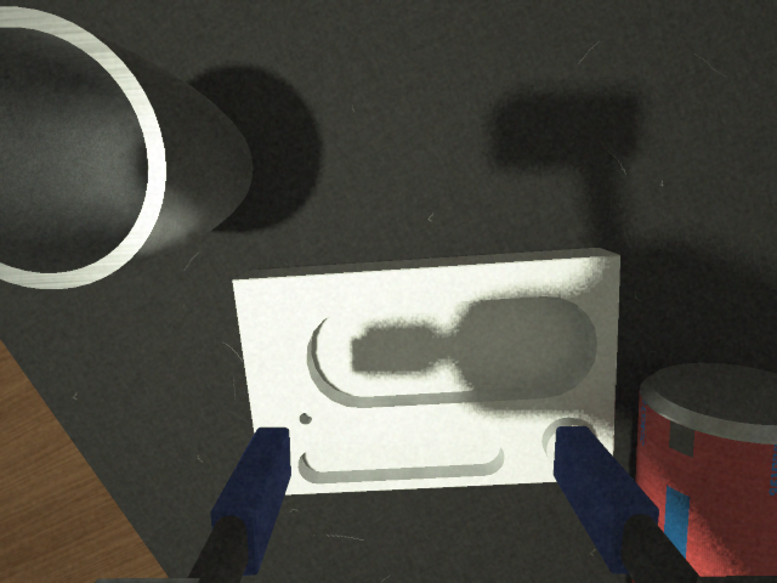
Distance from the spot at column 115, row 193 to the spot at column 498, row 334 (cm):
16.5
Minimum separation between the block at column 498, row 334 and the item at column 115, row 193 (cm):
2.2
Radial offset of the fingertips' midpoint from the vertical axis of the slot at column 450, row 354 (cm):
1.6
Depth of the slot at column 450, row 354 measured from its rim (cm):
1.2
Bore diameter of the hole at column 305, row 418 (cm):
0.6
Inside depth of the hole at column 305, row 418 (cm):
0.7
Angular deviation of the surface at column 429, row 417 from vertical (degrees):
90
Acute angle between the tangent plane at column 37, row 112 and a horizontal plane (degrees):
88
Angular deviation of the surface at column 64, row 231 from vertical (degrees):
2
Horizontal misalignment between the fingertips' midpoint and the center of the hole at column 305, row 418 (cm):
5.4
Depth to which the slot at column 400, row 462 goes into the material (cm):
0.9
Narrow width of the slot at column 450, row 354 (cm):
4.5
